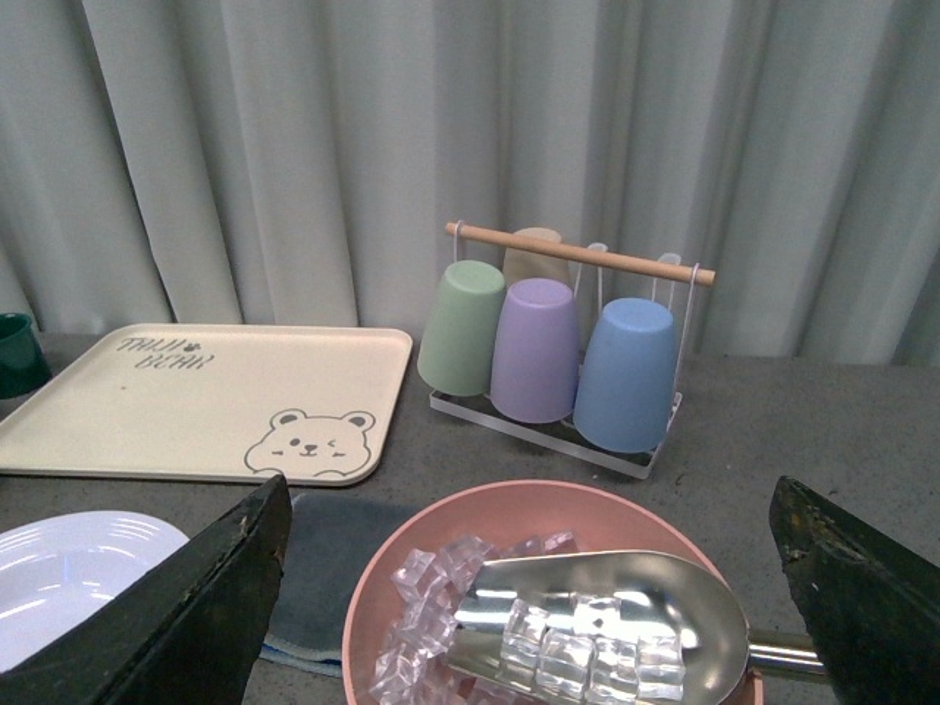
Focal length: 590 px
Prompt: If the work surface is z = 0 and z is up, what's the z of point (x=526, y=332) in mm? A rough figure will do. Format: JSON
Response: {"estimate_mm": 139}

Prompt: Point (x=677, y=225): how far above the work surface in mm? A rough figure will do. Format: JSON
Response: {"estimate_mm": 154}

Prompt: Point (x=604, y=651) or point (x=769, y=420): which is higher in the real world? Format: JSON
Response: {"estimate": "point (x=604, y=651)"}

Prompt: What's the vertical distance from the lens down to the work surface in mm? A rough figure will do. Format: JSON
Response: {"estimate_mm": 357}

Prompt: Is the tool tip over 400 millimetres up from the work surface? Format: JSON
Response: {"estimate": false}

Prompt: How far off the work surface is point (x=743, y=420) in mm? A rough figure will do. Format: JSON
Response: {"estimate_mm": 0}

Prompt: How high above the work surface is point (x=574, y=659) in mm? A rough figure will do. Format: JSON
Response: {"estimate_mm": 82}

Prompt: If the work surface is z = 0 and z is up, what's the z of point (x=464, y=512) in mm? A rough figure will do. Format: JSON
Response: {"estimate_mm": 92}

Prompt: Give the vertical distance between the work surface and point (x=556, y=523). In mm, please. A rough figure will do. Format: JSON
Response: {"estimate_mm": 75}

